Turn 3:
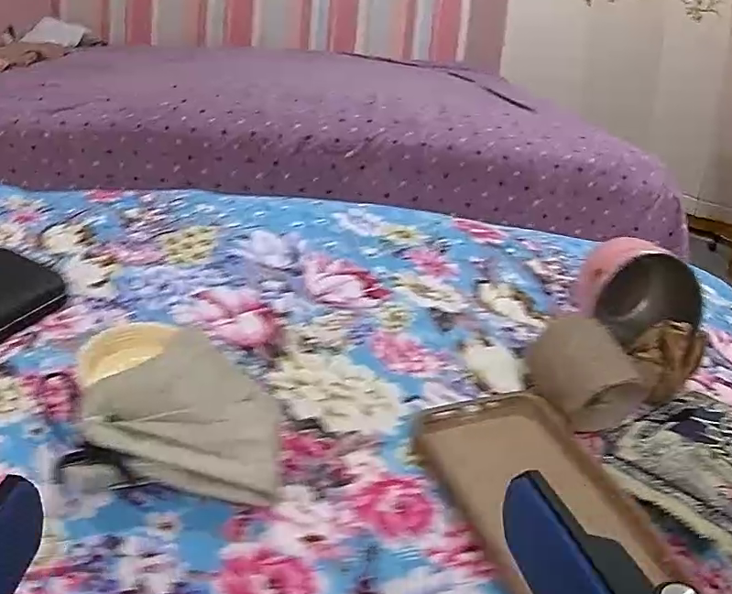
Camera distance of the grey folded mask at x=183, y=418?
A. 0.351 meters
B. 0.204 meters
B
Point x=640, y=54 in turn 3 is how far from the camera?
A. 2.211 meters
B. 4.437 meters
A
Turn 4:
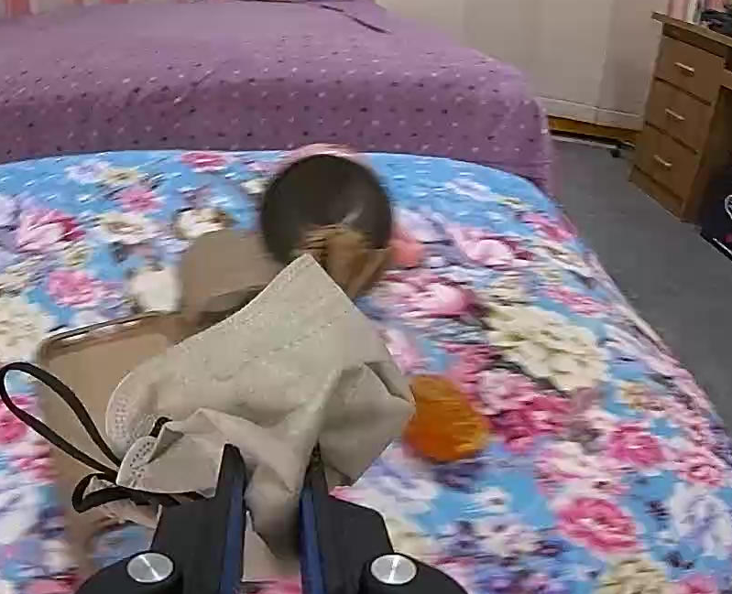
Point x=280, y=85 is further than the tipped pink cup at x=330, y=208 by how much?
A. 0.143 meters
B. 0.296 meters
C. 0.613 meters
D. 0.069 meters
C
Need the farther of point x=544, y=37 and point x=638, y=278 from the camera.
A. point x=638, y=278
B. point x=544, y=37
B
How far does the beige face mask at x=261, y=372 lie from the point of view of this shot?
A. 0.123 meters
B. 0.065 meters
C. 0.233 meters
A
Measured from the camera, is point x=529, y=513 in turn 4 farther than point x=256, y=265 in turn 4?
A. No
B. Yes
A
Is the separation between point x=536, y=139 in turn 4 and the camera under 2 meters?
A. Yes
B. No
A
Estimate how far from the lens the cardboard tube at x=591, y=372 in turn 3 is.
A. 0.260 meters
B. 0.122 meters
A
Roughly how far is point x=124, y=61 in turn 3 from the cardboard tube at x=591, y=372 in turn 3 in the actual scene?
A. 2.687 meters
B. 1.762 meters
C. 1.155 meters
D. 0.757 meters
B
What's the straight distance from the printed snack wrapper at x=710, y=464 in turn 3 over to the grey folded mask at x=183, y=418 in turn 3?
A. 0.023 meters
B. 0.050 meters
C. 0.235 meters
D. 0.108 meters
C
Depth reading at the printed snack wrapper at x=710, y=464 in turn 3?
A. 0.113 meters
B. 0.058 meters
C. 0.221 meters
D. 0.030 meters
C
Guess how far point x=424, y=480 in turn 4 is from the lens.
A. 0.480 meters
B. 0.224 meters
B
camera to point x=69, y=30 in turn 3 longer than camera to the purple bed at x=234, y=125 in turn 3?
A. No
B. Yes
B
